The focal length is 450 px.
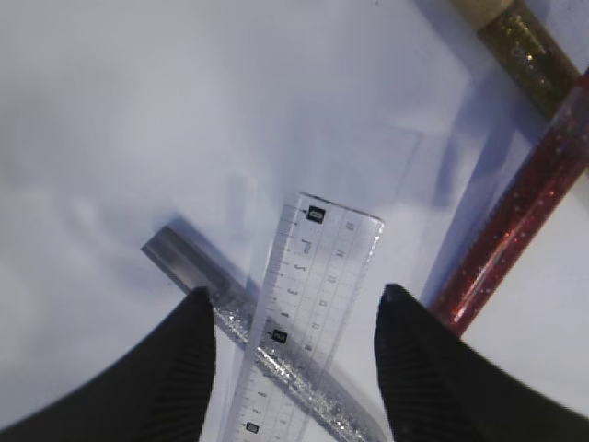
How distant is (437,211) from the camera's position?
0.511 feet

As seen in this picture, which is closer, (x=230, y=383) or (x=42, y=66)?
(x=42, y=66)

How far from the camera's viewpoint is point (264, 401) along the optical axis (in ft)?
0.606

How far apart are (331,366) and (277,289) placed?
4.0cm

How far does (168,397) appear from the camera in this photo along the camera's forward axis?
0.082 m

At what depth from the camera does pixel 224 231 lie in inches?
6.63

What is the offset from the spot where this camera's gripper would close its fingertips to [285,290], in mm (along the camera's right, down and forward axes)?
(-3, 8, 52)

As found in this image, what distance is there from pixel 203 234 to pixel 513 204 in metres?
0.106

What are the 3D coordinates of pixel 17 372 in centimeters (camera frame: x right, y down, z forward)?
(-12.5, 7.6, 20.5)

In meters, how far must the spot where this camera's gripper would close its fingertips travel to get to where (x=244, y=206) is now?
0.052

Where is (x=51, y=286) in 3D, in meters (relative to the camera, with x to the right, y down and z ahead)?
(-0.100, 0.034, 0.186)

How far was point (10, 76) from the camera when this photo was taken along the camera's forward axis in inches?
6.28

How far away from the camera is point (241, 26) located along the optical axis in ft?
0.473

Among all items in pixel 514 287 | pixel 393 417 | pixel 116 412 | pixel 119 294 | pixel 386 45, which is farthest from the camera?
pixel 119 294

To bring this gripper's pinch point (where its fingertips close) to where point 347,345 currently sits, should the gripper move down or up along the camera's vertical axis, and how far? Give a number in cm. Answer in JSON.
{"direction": "down", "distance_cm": 3.1}

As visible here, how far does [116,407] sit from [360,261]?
0.361ft

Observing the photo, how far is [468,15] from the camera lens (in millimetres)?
129

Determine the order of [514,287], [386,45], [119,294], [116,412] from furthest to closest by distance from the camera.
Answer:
1. [119,294]
2. [514,287]
3. [386,45]
4. [116,412]

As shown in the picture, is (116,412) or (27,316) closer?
(116,412)

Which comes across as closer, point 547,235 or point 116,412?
point 116,412

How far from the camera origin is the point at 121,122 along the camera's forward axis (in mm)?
159

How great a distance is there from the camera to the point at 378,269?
0.166 meters

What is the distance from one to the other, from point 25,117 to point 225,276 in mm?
92

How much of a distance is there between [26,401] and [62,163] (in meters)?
0.121

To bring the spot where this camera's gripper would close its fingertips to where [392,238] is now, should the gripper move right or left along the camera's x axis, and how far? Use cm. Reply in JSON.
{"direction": "right", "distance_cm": 3.6}

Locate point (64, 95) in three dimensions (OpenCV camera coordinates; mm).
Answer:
(-81, -38, 159)

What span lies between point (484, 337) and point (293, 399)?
7.7 cm
